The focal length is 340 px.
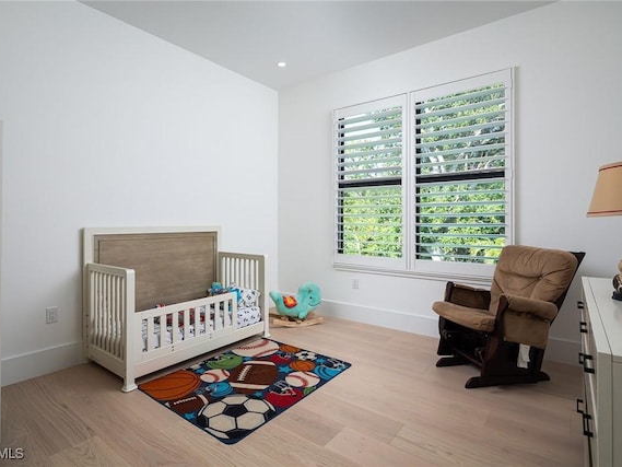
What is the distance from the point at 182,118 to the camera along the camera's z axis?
2.99 meters

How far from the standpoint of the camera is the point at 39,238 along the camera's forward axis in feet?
7.07

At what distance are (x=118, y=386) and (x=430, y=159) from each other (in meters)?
2.92

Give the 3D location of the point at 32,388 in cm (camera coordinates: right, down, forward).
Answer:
(-169, 94, 197)

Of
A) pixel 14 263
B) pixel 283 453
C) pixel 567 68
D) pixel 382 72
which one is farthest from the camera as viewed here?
pixel 382 72

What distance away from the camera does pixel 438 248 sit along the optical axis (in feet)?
9.73

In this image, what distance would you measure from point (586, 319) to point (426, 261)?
1.53 meters

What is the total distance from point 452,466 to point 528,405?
0.80 meters

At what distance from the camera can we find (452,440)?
158 cm

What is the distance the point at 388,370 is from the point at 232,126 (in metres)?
2.72

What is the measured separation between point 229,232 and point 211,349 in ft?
4.37

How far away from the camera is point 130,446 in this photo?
4.83ft

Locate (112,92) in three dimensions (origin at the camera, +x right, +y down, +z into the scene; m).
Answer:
(-1.53, -1.08, 2.51)

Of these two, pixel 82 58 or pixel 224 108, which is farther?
pixel 224 108

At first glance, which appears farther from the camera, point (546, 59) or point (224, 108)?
point (224, 108)

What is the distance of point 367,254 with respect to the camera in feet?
11.1

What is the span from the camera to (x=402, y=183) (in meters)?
3.16

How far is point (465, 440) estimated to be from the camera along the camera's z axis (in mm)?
1582

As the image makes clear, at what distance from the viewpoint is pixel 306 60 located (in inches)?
129

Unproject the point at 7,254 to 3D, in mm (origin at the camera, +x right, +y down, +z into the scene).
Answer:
(-1909, 130, 2032)

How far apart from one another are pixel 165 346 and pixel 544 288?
2447 millimetres

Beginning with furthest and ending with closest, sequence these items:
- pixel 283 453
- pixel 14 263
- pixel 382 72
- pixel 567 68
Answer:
pixel 382 72 > pixel 567 68 > pixel 14 263 > pixel 283 453
